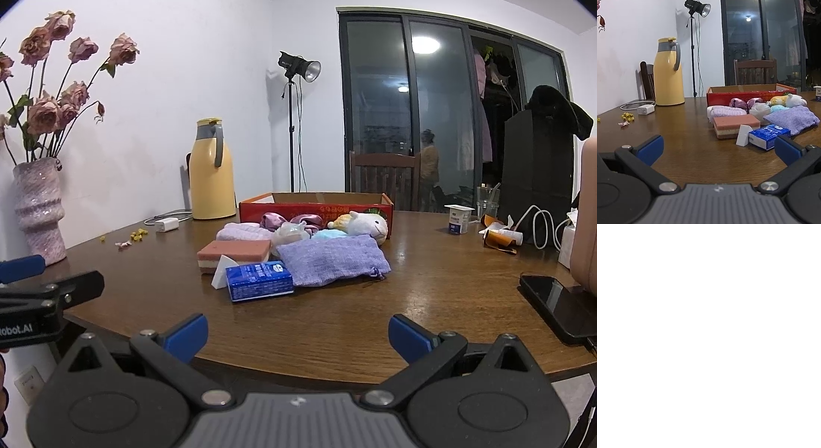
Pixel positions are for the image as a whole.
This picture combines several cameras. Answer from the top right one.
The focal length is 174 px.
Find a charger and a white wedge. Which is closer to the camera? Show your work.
Charger: pixel (646, 110), depth ≈ 61.1 cm
White wedge: pixel (743, 135), depth ≈ 34.6 cm
Depths: 34.6 < 61.1
Closer: white wedge
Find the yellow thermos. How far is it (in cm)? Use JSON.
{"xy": [669, 73], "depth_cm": 74.7}
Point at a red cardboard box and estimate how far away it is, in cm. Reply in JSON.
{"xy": [750, 94], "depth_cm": 59.4}
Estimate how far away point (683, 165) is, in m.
0.27
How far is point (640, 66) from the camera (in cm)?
103.4
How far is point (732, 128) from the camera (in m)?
0.38
